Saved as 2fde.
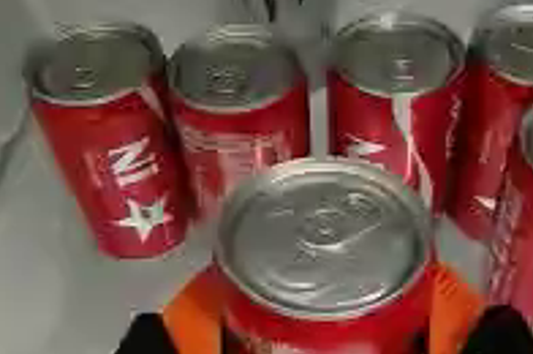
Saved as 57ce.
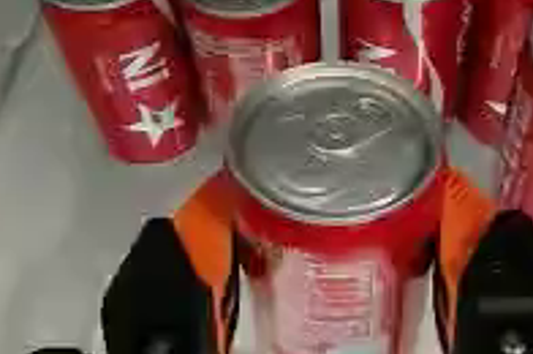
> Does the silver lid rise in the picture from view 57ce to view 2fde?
no
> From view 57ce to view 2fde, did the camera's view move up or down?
up
